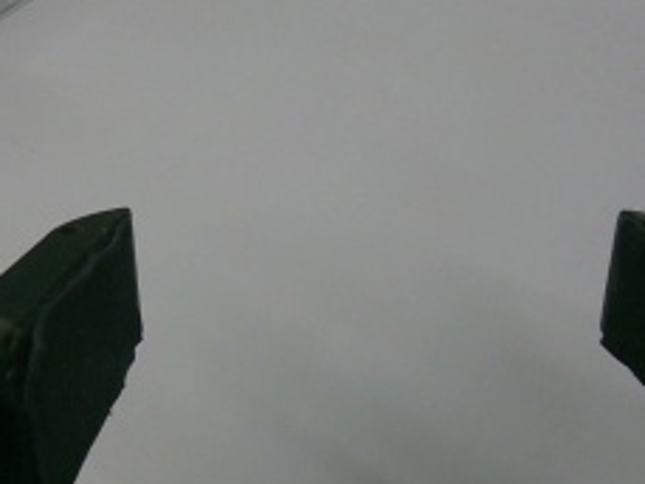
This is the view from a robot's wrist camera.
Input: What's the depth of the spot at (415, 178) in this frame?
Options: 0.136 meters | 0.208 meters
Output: 0.208 meters
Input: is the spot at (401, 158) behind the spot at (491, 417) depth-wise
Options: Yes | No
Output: Yes
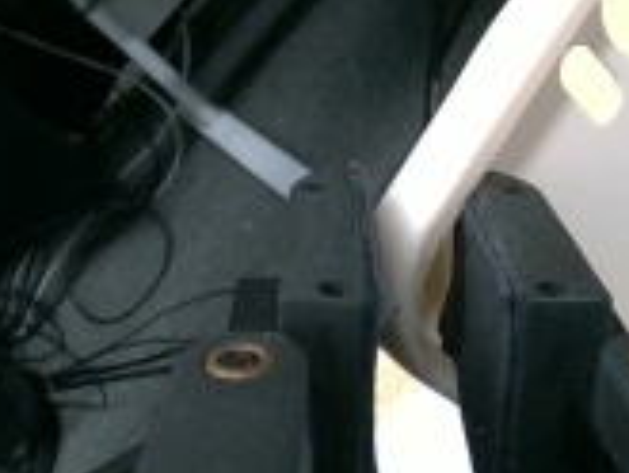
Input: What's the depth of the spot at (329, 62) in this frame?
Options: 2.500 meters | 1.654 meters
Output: 1.654 meters
